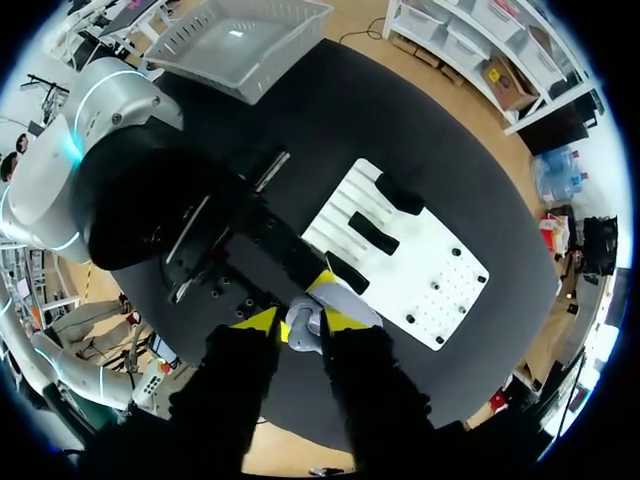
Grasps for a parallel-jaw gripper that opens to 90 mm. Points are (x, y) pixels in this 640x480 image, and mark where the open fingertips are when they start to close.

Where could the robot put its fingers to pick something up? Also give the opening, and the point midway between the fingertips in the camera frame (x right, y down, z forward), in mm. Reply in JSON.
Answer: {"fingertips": [[360, 246], [379, 219]], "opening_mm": 42, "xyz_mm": [79, 0, 262]}

